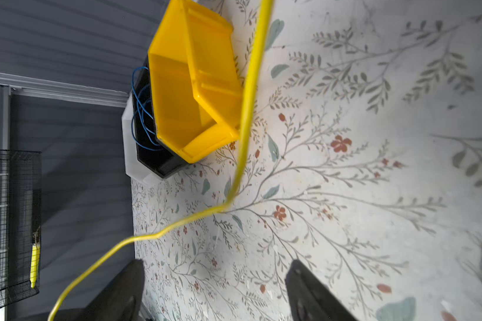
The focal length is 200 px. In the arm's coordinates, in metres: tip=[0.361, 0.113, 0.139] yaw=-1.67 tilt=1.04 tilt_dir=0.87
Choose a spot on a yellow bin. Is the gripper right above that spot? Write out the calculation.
Yellow bin: pixel (195, 84)
Spot straight below the gripper: (335, 224)
Gap right in the picture ≈ -0.097 m
Gap up in the picture ≈ 0.127 m
Picture right, in the arm's axes = (cos(yaw), sin(yaw)) = (cos(-1.67), sin(-1.67)) = (-0.099, -0.995)
Picture up, in the arm's axes = (-sin(yaw), cos(yaw)) = (0.995, -0.099)
Move = gap right × picture right + gap up × picture up = -0.097 × (-0.099, -0.995) + 0.127 × (0.995, -0.099) = (0.136, 0.084) m
Goal = tip + move = (0.361, 0.113) + (0.136, 0.084) = (0.497, 0.197) m
Length of the move = √(0.136² + 0.084²) = 0.160 m
Lined up (within 0.02 m)? 0.160 ≥ 0.02, so no
